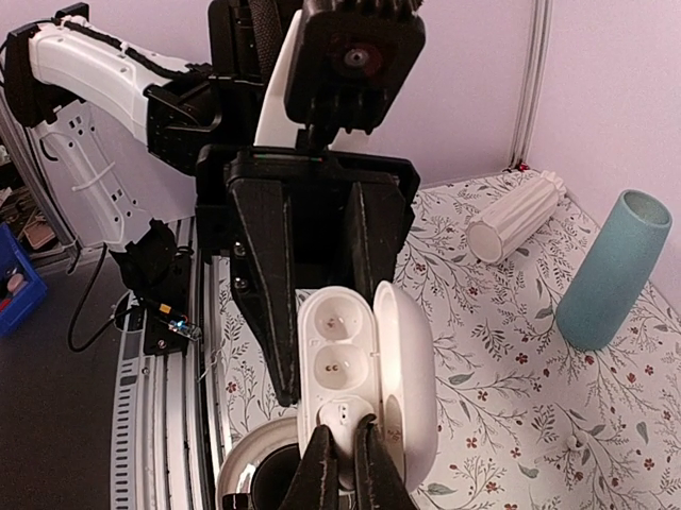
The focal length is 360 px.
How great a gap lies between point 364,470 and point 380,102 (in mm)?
108

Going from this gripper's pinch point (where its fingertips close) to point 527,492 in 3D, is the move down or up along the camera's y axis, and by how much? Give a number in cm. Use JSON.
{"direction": "down", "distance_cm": 20.9}

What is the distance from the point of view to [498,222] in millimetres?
501

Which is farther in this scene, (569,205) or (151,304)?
(569,205)

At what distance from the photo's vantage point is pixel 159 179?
62.2cm

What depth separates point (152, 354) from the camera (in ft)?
1.499

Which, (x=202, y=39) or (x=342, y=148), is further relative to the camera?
(x=202, y=39)

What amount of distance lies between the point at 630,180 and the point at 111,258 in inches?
38.46

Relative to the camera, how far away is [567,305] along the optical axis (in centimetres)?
41.9

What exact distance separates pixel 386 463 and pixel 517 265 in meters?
0.546

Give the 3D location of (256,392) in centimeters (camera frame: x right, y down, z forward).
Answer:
(-10.6, 17.4, 42.1)

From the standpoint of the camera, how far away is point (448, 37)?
1.863 ft

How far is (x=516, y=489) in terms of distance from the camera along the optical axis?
30.6cm

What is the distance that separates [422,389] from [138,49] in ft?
0.991

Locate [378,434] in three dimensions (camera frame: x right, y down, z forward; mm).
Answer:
(9, 46, 83)

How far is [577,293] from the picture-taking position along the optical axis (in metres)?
0.396

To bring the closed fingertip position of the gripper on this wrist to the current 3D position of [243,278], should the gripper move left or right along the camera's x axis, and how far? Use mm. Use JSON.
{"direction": "left", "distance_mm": 44}

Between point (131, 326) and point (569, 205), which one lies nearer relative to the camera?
point (131, 326)

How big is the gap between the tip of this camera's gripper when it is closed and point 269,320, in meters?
0.044

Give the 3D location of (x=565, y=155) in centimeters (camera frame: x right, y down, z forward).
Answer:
(46.6, -20.3, 64.1)

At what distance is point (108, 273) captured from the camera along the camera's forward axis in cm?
58.9

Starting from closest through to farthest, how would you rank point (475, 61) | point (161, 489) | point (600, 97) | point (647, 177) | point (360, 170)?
point (360, 170) < point (161, 489) < point (647, 177) < point (600, 97) < point (475, 61)

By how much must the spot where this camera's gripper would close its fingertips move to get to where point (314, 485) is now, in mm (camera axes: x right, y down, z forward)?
(-7, -5, -29)

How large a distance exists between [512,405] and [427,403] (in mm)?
370

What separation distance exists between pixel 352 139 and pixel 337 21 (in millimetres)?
72

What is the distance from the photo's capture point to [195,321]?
50.5cm

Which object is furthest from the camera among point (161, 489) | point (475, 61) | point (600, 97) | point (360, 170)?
point (475, 61)
